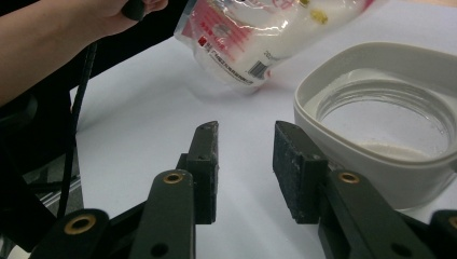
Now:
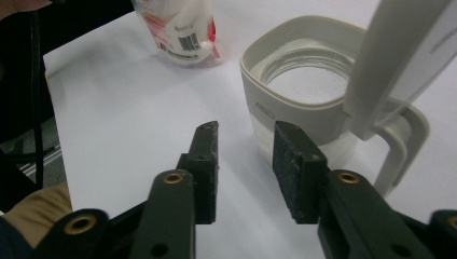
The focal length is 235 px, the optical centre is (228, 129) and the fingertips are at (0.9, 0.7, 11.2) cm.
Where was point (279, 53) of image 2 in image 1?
[334, 87]
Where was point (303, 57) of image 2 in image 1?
[364, 90]
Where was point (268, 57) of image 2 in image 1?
[322, 92]
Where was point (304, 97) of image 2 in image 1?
[356, 134]
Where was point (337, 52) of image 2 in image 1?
[410, 83]
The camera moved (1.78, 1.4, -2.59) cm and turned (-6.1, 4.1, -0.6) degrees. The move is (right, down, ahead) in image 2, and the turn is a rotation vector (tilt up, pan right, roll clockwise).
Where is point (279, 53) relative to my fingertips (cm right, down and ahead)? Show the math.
Match in image 1: (334, 87)
Lens distortion: small
With the camera's turn undone = (334, 87) rotated by (6.1, -4.1, 0.6) degrees = (317, 63)
Shift in x = 317 - 279 = 38 px
Pixels from centre = 317 - 228 = 89 px
Depth = (focal length * move right - pixels from centre * move ahead) / shift = (235 * 1.78 - 89 * (-2.59)) / 38 = (418.3 - (-230.51)) / 38 = 648.81 / 38 = 17.1 cm
Right of the camera = (x - centre x) * depth / focal length = (279 - 228) * 17.1 / 235 = 3.7 cm
Down from the camera = (y - centre y) * depth / focal length = (53 - 129) * 17.1 / 235 = -5.5 cm
From the fingertips = (right, down, depth) - fingertips = (3.7, -5.5, 17.1) - (0.9, 0.7, 11.2) = (2.8, -6.2, 5.9) cm
Between the fingers? no
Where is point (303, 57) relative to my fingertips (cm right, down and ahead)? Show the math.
Match in image 1: (364, 90)
Lens distortion: small
With the camera's turn undone = (364, 90) rotated by (6.1, -4.1, 0.6) degrees = (346, 67)
Shift in x = 346 - 303 = 43 px
Pixels from centre = 346 - 228 = 118 px
Depth = (focal length * move right - pixels from centre * move ahead) / shift = (235 * 1.78 - 118 * (-2.59)) / 43 = (418.3 - (-305.62)) / 43 = 723.92 / 43 = 16.8 cm
Right of the camera = (x - centre x) * depth / focal length = (303 - 228) * 16.8 / 235 = 5.4 cm
Down from the camera = (y - centre y) * depth / focal length = (57 - 129) * 16.8 / 235 = -5.1 cm
From the fingertips = (right, down, depth) - fingertips = (5.4, -5.1, 16.8) - (0.9, 0.7, 11.2) = (4.5, -5.8, 5.6) cm
Between the fingers? no
